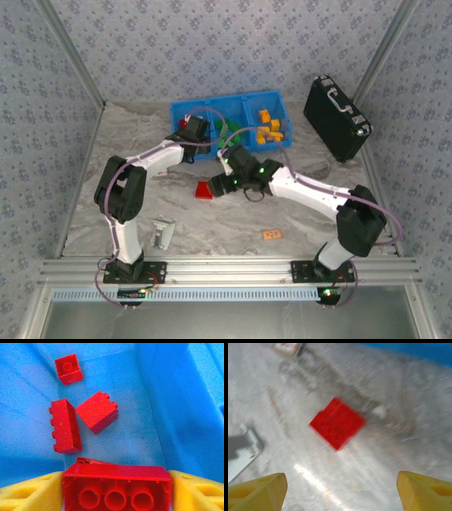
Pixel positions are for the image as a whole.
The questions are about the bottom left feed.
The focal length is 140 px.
Work out how far the gripper fingertips are from the long red lego at [117, 486]. Reply in plain English.
About 1.3 cm straight-line.
